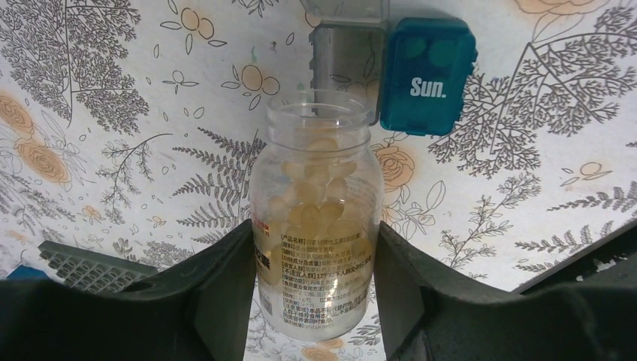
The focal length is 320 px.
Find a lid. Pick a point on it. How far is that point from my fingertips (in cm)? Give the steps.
Where the fingertips would meet: at (315, 224), depth: about 14.9 cm
Lid: at (432, 54), depth: about 11.0 cm
Forward = object depth - fingertip depth = 11.0 - 14.9 = -3.9 cm
Right of the fingertips: about 4.0 cm
Down from the fingertips: about -6.3 cm
Total distance = sqrt(forward^2 + right^2 + down^2) = sqrt((-3.9)^2 + 4.0^2 + (-6.3)^2) = 8.4 cm
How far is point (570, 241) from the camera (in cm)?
17.2
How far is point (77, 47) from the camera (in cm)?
17.0
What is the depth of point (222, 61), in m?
0.155
